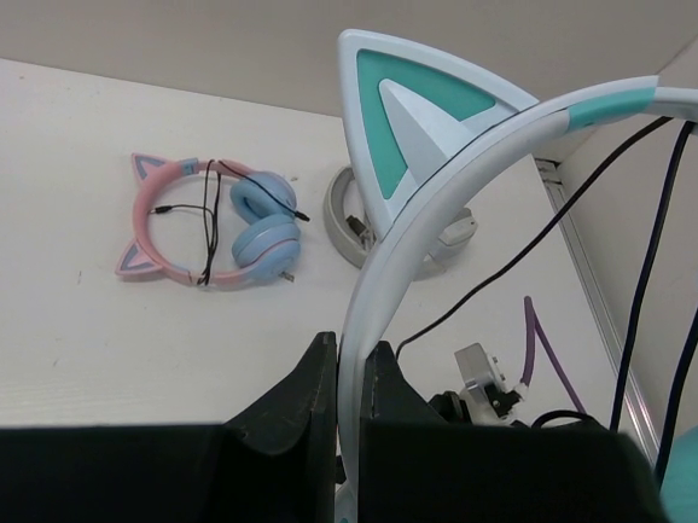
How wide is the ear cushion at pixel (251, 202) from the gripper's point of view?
3.3 inches
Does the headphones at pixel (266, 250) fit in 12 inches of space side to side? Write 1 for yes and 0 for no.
1
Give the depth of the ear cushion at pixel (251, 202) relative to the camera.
24.0 inches
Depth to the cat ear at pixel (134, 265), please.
21.5 inches
